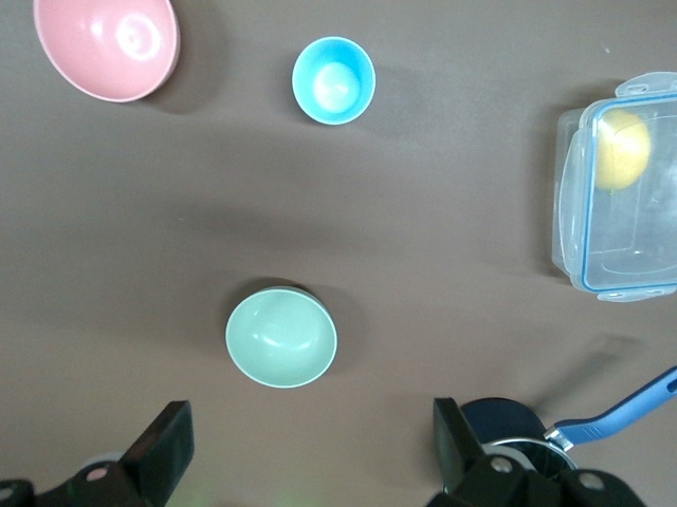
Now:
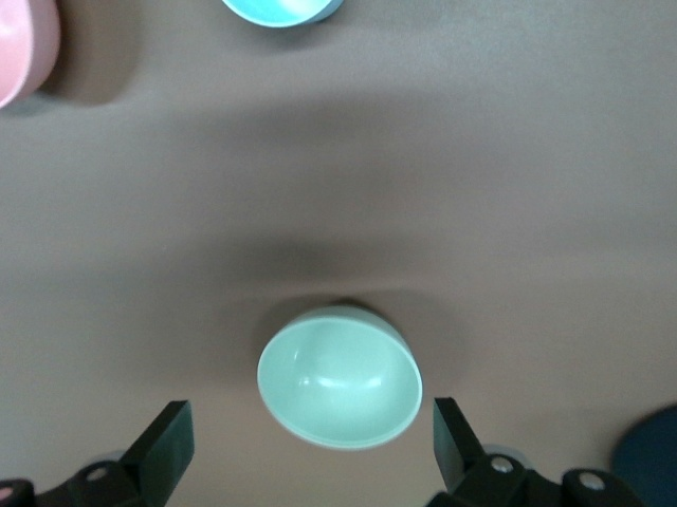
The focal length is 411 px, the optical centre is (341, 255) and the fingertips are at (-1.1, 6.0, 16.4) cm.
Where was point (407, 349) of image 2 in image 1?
[333, 323]
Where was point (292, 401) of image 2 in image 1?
[244, 347]
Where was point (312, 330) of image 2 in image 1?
[273, 296]
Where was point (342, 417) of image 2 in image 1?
[274, 367]
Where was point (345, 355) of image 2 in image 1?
[287, 323]
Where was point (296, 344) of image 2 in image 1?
[259, 306]
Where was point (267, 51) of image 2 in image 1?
[298, 120]
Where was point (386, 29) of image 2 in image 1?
[370, 132]
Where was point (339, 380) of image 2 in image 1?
[278, 341]
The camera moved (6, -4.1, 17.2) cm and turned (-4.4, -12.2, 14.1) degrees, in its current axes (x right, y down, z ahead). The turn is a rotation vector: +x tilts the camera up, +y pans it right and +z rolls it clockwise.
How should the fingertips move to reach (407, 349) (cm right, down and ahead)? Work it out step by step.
In image 1: (333, 323)
Lens distortion: small
With the camera's turn undone = (333, 323) rotated by (4.4, 12.2, -14.1) degrees = (434, 281)
Disparity in y = 281 − 349 = -68 px
Pixels from centre = 281 − 255 = 26 px
Depth = (focal length × move down − pixels from centre × move ahead) ÷ disparity = (411 × (-4.1) − 26 × 17.2) ÷ (-68) = (-1685.1 − 447.2) ÷ (-68) = -2132.3 ÷ (-68) = 31.4 cm
Right of the camera = (x − centre x) × depth ÷ focal length = (407 − 341) × 31.4 ÷ 411 = 5.0 cm
Down from the camera = (y − centre y) × depth ÷ focal length = (349 − 255) × 31.4 ÷ 411 = 7.2 cm
Offset = (right, down, depth) − fingertips = (5.0, 7.2, 31.4) − (-1.1, 6.0, 16.4) = (6.1, 1.2, 15.0) cm
Would the fingertips close on that exact spot? no
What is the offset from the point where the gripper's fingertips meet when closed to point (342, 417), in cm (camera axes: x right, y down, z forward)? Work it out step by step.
In image 1: (274, 367)
Lens distortion: small
With the camera's turn undone = (274, 367) rotated by (4.4, 12.2, -14.1) degrees = (386, 335)
Disparity in y = 335 − 417 = -82 px
Pixels from centre = 335 − 255 = 80 px
Depth = (focal length × move down − pixels from centre × move ahead) ÷ disparity = (411 × (-4.1) − 80 × 17.2) ÷ (-82) = (-1685.1 − 1376) ÷ (-82) = -3061.1 ÷ (-82) = 37.3 cm
Right of the camera ≈ 0.1 cm
Down from the camera ≈ 14.9 cm
Offset = (right, down, depth) − fingertips = (0.1, 14.9, 37.3) − (-1.1, 6.0, 16.4) = (1.2, 8.9, 20.9) cm
Would the fingertips close on that exact spot? no
